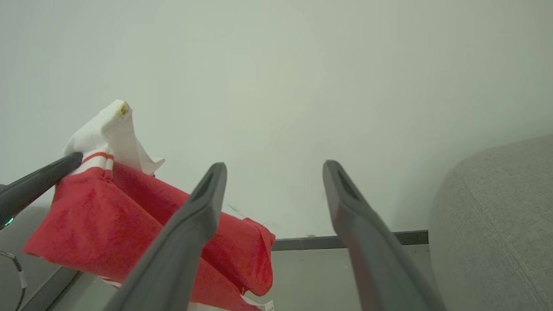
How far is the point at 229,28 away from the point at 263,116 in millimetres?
173

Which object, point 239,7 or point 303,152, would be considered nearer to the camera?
point 239,7

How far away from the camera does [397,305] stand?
54mm

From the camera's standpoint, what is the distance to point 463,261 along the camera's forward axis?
0.962ft

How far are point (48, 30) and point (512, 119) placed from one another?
0.937 meters

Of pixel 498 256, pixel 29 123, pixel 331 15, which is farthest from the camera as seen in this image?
pixel 29 123

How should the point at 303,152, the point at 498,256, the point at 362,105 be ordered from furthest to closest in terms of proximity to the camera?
the point at 303,152 → the point at 362,105 → the point at 498,256

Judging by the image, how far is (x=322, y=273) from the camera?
642 millimetres

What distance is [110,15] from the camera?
0.462 m

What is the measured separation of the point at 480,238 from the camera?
0.273 metres

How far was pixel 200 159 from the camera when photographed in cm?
61.1

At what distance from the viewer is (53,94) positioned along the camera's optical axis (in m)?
0.596

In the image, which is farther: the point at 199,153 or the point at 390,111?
the point at 199,153

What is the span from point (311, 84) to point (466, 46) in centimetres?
23.8

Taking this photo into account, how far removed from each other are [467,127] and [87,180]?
55.6cm

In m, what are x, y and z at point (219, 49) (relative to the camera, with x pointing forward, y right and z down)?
(0.458, -0.107, -0.199)

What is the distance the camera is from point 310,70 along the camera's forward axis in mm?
448

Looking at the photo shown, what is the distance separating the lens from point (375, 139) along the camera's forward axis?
49.4 cm

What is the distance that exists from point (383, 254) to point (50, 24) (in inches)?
29.46

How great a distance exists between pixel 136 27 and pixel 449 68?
1.858 feet

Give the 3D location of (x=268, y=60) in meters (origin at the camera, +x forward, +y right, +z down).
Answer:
(0.452, -0.014, -0.173)

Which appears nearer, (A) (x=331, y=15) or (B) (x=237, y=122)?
(A) (x=331, y=15)

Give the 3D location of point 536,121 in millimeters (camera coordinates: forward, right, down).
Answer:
(419, 437, -57)
